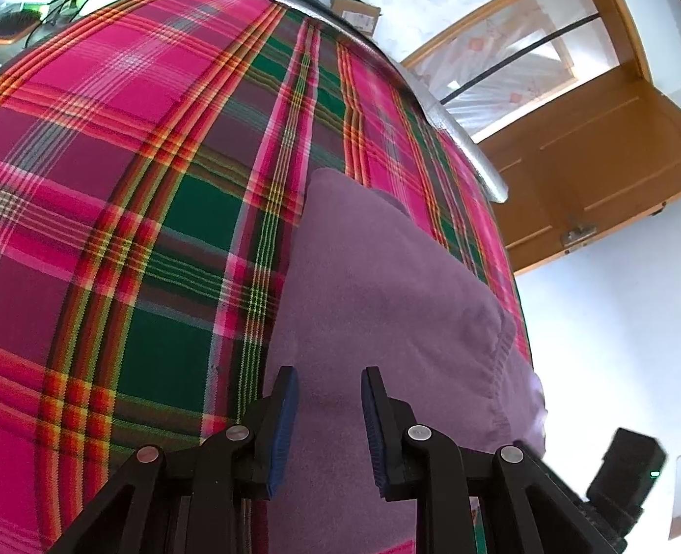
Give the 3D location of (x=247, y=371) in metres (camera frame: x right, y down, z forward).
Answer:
(-0.041, 0.041, 0.122)

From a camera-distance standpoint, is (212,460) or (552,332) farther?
(552,332)

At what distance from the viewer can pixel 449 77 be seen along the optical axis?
1388 millimetres

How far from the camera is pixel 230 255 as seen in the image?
139 millimetres

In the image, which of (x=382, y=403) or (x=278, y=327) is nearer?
(x=382, y=403)

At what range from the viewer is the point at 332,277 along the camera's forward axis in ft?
0.487

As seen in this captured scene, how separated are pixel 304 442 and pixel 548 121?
198.8cm

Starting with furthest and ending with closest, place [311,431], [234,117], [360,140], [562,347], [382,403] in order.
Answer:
[562,347], [360,140], [234,117], [311,431], [382,403]

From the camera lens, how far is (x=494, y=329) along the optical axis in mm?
221

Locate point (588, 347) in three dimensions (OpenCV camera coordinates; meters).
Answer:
(1.120, 0.293, 0.989)

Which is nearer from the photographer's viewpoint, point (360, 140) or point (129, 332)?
point (129, 332)

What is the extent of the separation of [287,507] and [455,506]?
8.6cm

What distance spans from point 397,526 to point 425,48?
154.3cm

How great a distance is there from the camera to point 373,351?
150 mm

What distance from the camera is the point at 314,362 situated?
131mm

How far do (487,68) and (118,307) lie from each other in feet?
6.394

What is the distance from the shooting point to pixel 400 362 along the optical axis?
0.160 meters

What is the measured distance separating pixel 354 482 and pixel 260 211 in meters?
0.148

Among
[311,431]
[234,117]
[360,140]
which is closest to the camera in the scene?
[311,431]

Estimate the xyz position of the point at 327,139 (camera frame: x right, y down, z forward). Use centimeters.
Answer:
(-1.1, -12.0, 24.4)

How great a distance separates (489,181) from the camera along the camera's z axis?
66.6cm

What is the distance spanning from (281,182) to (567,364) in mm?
1446

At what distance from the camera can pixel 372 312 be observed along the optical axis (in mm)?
156
